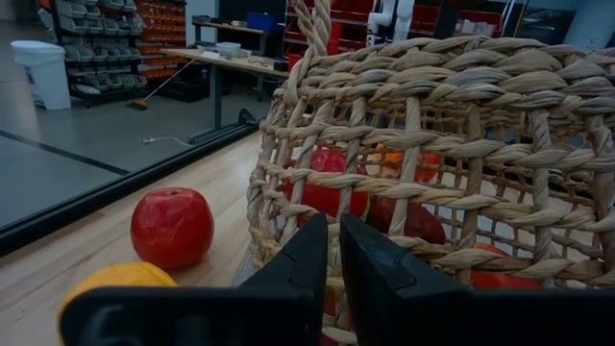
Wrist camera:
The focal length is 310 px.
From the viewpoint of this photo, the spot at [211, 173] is 0.5 metres away.
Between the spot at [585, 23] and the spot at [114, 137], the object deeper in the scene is the spot at [585, 23].
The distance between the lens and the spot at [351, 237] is 0.1 metres.
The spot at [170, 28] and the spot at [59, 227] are 4.1 metres apart.
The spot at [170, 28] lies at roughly 3.7 metres from the camera.
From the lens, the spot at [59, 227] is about 0.3 metres away.
